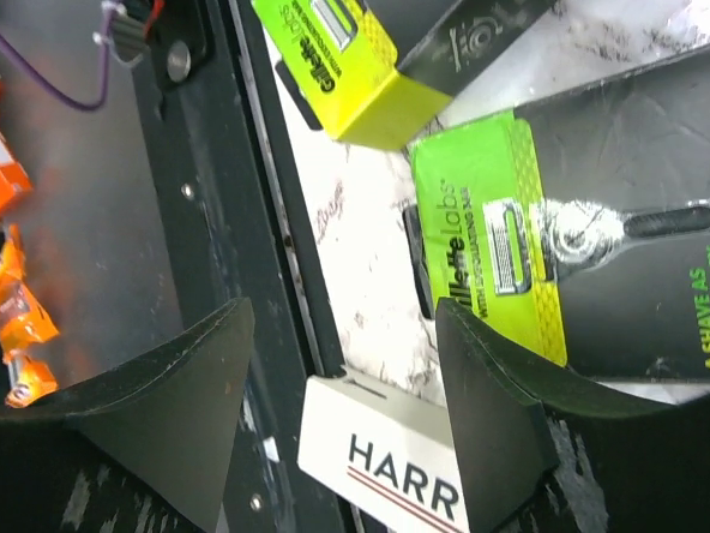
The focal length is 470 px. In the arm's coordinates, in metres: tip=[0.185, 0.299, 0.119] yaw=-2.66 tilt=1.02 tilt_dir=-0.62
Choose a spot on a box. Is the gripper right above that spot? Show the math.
Box: pixel (380, 37)
Spot straight below the gripper: (476, 283)
Error right in the image ≈ -0.018 m
Error up in the image ≈ 0.109 m
Image right, in the arm's axes = (cos(yaw), sin(yaw)) = (cos(-2.66), sin(-2.66)) = (-0.886, -0.463)
Image up, in the arm's axes = (-sin(yaw), cos(yaw)) = (0.463, -0.886)
Move = error right × image right + error up × image up = -0.018 × (-0.886, -0.463) + 0.109 × (0.463, -0.886) = (0.066, -0.088) m
Goal = tip + move = (0.185, 0.299) + (0.066, -0.088) = (0.251, 0.211) m
Length of the move = √(0.066² + (-0.088)²) = 0.110 m
Lined up (within 0.02 m)? 0.110 ≥ 0.02, so no
